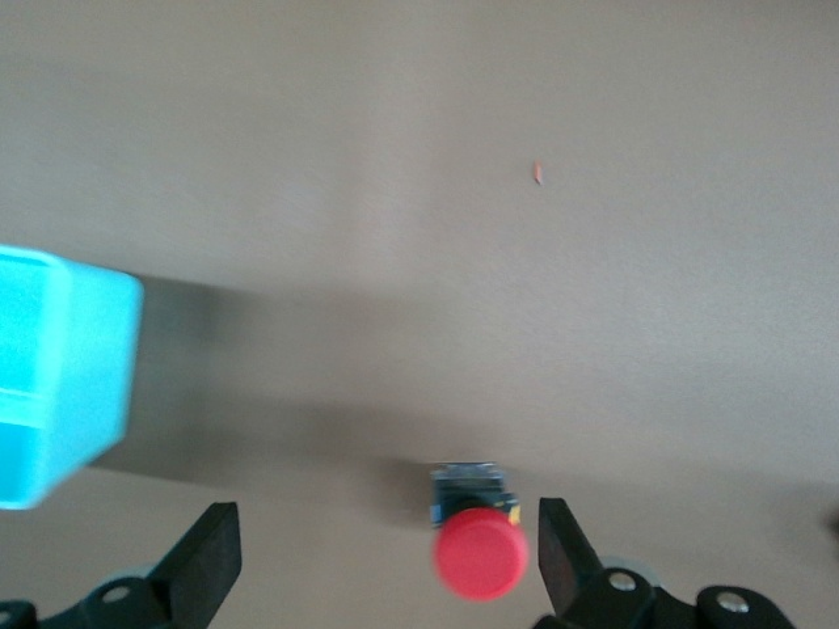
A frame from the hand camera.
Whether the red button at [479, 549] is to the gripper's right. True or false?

true

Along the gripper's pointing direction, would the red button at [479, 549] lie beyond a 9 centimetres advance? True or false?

false

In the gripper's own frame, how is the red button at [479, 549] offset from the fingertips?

right by 3.3 centimetres; down by 3.4 centimetres; forward by 3.7 centimetres

